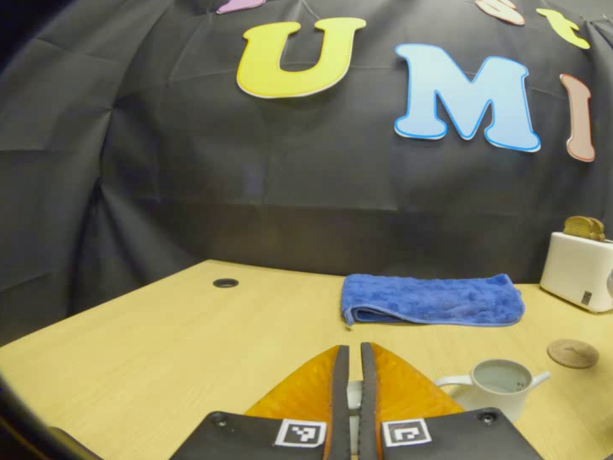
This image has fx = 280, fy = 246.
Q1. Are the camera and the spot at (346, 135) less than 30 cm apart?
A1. no

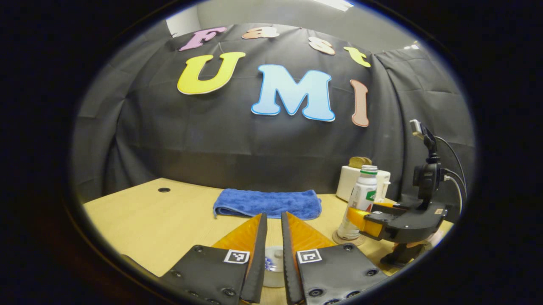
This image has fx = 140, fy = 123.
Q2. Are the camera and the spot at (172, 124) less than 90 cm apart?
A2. yes

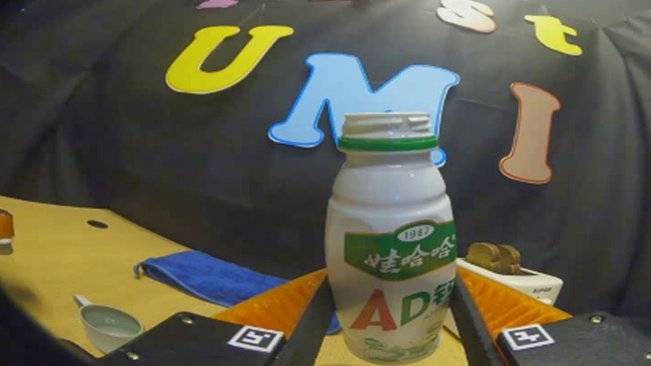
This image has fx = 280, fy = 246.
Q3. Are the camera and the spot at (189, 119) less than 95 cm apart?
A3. yes

